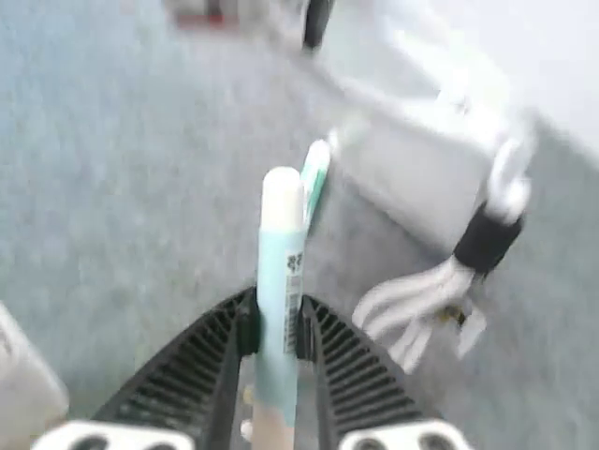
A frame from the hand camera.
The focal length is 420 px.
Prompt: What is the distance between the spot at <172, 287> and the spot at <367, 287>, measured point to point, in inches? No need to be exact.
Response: They're about 6 in apart.

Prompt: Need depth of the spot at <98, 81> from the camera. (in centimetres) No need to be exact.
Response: The camera is 44 cm from the spot at <98, 81>.

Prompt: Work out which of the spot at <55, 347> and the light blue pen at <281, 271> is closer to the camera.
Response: The light blue pen at <281, 271> is in front.

